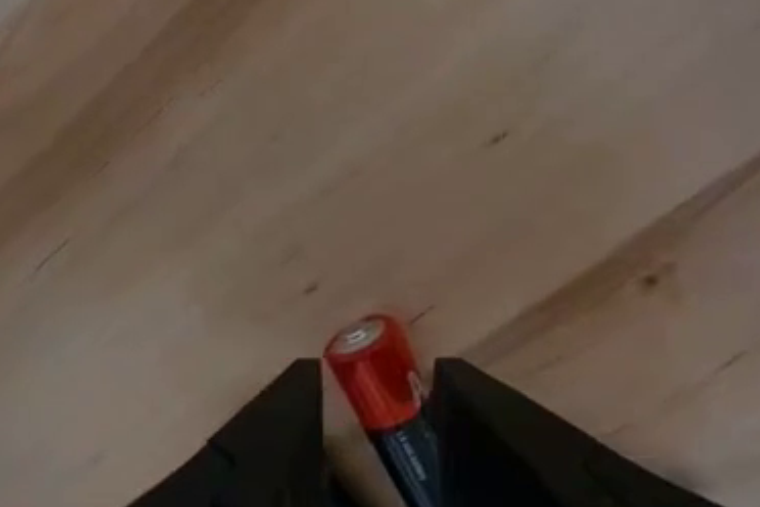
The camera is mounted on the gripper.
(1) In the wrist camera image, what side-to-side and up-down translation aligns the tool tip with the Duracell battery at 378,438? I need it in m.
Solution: You'd go 0.002 metres right and 0.011 metres down.
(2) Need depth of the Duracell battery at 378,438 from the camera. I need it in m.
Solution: The Duracell battery at 378,438 sits about 0.116 metres away.
